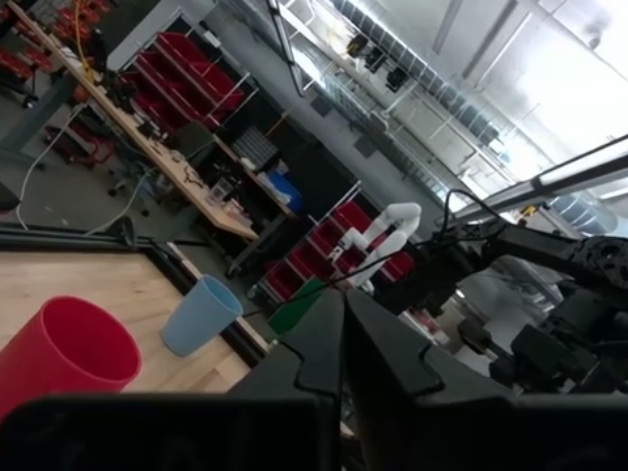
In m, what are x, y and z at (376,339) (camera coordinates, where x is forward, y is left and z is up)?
(0.076, -0.011, -0.019)

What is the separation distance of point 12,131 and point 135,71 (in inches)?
94.09

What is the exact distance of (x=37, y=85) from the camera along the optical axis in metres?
3.49

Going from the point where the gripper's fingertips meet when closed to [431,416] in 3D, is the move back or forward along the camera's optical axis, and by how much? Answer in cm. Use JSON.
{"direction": "back", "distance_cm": 5.6}

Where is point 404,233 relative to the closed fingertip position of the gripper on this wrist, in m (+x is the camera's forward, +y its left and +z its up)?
(2.450, -0.537, 0.031)

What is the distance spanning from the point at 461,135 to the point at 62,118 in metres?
3.79

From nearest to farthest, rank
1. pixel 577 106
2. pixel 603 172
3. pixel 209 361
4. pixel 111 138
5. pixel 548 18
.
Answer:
pixel 209 361
pixel 603 172
pixel 548 18
pixel 577 106
pixel 111 138

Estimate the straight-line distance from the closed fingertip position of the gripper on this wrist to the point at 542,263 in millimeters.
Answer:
562

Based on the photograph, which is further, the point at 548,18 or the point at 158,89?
the point at 158,89

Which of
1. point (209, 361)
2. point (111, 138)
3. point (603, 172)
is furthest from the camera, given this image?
point (111, 138)

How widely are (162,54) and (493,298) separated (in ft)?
14.74

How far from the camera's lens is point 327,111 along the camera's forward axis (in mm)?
4893

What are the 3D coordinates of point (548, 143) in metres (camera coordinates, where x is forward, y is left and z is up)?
(3.580, -1.970, 0.773)

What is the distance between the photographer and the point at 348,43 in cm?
451.5

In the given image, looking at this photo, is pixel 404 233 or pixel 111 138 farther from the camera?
pixel 111 138

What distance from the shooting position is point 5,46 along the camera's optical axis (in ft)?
9.80

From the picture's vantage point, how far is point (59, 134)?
3.05 m

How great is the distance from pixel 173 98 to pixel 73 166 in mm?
1631

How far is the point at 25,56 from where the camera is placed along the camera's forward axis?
3.28m

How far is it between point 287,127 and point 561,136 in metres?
2.74

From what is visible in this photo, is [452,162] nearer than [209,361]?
No

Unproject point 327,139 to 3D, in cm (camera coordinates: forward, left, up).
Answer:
(486.8, -15.5, 109.8)

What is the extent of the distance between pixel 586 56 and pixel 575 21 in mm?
230

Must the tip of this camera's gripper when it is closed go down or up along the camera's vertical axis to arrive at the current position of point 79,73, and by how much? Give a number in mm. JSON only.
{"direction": "up", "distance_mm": 909}

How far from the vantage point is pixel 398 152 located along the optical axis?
4.77 m

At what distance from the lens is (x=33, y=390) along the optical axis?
27.1 centimetres

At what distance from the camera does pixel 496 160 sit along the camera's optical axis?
390.6 cm
